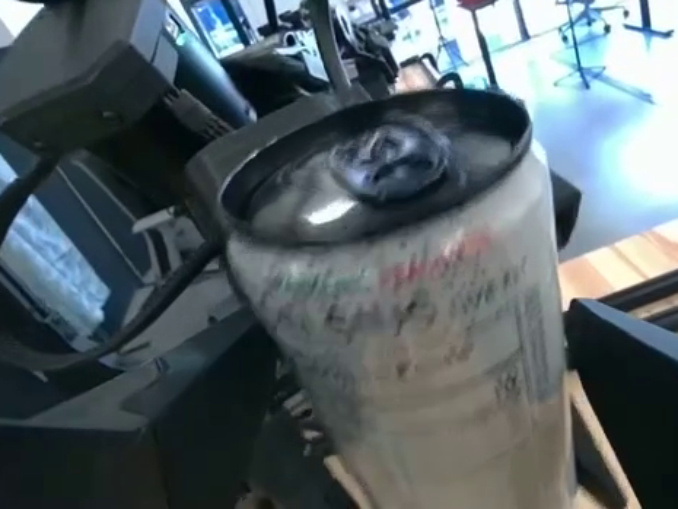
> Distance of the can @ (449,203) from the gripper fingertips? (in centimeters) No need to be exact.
5
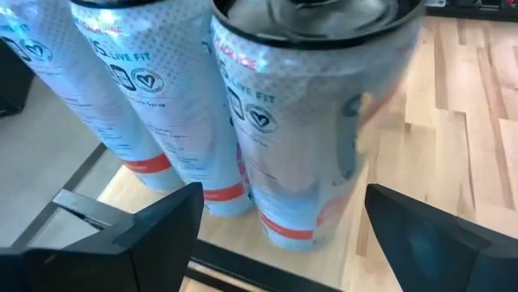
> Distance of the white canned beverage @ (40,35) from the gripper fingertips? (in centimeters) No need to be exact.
11
